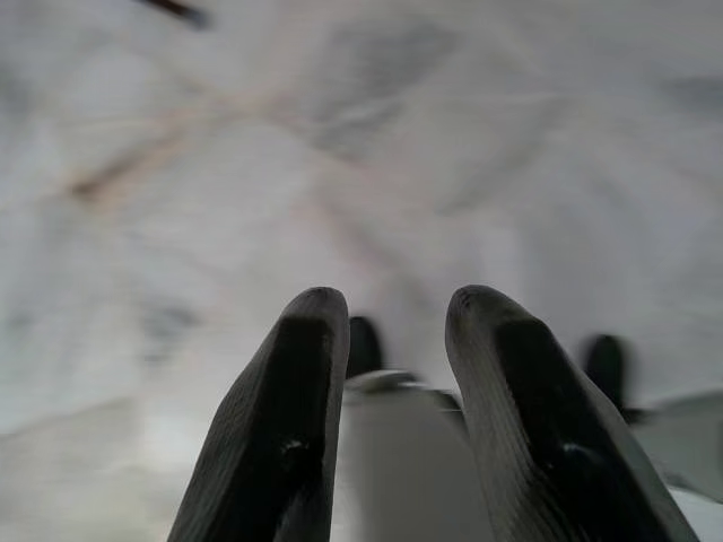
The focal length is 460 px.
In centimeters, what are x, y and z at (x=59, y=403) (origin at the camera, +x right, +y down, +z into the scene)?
(-52.3, 22.7, 77.6)

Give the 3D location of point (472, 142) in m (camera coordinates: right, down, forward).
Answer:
(0.184, -0.220, 0.787)

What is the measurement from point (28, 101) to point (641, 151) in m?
1.10

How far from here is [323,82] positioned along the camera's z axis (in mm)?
787

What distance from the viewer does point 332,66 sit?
0.79 metres

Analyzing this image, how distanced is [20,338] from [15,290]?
0.08 metres

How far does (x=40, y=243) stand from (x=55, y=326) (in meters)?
0.15

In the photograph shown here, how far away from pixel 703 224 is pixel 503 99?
41.5 centimetres

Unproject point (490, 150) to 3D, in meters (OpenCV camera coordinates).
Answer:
(0.215, -0.207, 0.788)

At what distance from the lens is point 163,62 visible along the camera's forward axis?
0.81 meters

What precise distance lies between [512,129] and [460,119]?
93 millimetres

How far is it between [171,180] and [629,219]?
803 mm

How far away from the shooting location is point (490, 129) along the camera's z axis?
31.15 inches

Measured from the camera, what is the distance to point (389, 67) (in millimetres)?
789

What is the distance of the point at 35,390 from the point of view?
780 mm

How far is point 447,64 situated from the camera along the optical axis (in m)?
0.79

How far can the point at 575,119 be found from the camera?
80.4 centimetres

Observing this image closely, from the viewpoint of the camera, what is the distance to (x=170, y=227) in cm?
78.1
